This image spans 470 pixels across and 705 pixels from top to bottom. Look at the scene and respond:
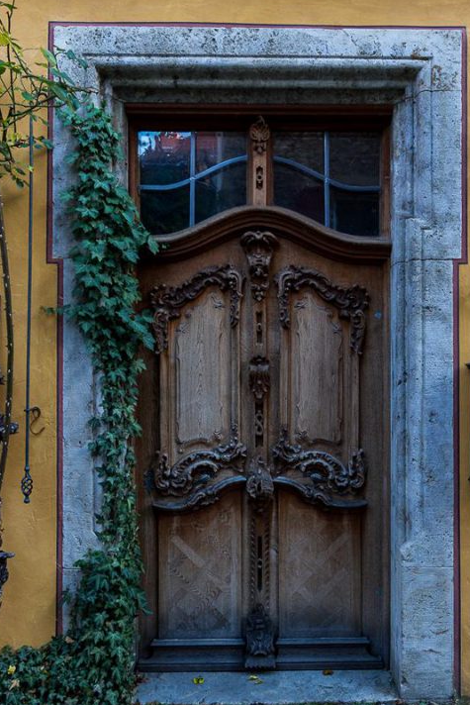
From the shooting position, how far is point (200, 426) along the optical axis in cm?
371

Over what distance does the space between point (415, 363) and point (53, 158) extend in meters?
2.15

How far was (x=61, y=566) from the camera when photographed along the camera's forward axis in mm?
3412

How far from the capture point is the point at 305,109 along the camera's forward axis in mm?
3577

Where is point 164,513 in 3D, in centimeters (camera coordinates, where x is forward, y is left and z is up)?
(374, 40, -92)

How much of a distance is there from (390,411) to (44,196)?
2.18 metres

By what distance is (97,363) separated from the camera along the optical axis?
3.40 m

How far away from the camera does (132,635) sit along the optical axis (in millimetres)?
3487

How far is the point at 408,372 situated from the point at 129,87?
6.94 feet

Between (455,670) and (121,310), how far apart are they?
2.53 m

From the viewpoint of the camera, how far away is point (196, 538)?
3757 mm

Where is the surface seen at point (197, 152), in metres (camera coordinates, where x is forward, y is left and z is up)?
(3.71, 0.21, 1.13)

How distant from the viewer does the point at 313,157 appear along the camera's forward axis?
370cm

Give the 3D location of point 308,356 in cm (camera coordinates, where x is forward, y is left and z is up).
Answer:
(369, -42, -3)

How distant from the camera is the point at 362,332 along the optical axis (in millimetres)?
3654

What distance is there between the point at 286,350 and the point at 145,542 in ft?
4.41

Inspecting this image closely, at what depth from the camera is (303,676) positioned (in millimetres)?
3575

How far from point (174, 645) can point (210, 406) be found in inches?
53.5
